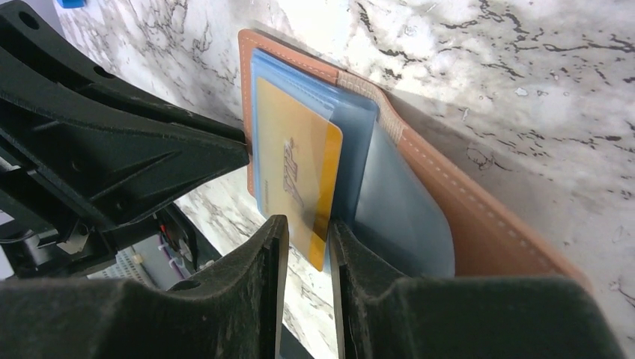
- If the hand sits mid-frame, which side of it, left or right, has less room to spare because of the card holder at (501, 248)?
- Right.
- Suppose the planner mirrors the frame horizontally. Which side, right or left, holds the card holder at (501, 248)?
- Left.
